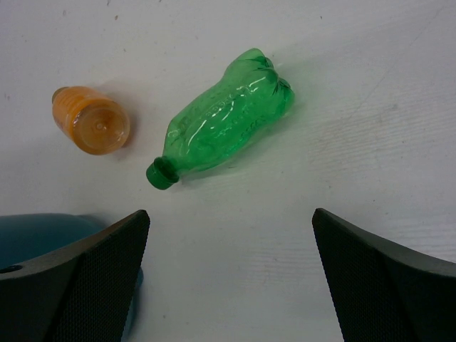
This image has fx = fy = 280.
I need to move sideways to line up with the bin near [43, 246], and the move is 18.3 cm left.
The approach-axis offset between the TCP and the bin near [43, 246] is 3.7 cm.
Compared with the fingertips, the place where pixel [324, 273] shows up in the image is lower.
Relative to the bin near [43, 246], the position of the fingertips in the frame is higher.
